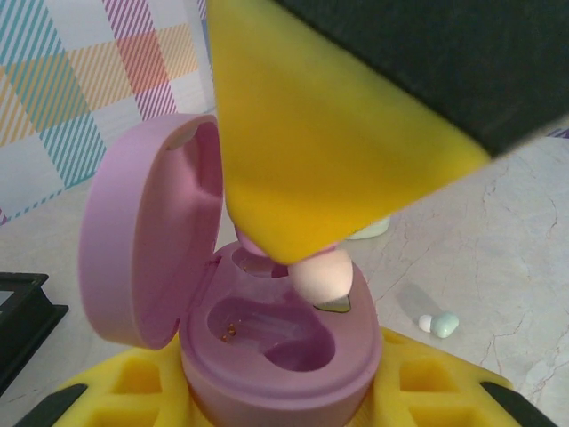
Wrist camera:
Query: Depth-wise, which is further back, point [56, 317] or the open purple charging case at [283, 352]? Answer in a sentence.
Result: Point [56, 317] lies farther out.
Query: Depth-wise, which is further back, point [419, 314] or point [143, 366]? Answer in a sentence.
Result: Point [419, 314] lies farther out.
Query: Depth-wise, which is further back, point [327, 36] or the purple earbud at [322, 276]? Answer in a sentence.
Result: The purple earbud at [322, 276] lies farther out.
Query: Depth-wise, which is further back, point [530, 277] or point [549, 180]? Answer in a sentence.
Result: Point [549, 180] lies farther out.
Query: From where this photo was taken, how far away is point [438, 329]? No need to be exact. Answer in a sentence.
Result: It's roughly 0.25 m from the lens.
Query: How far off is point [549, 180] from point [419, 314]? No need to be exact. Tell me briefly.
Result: ~0.28 m
